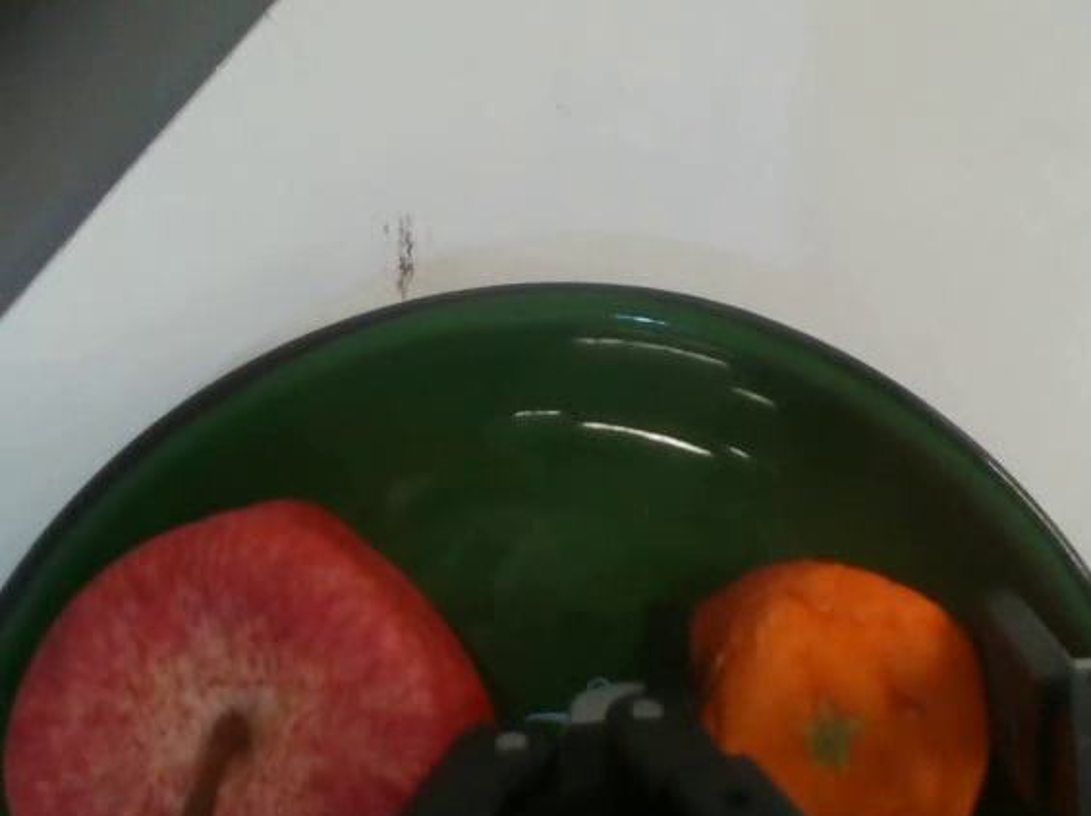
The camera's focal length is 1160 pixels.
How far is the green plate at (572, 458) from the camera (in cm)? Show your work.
Real size ≈ 8.1 cm
Edges: (529, 285), (568, 696)
Size in the image = √((568 - 529)² + (696 - 285)²) = 413 px
Depth = focal length · real size / size in the image = 1160 · 8.1 / 413 = 22.8 cm
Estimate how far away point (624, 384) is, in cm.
23.2
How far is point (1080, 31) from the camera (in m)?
0.269
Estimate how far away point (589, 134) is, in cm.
26.2
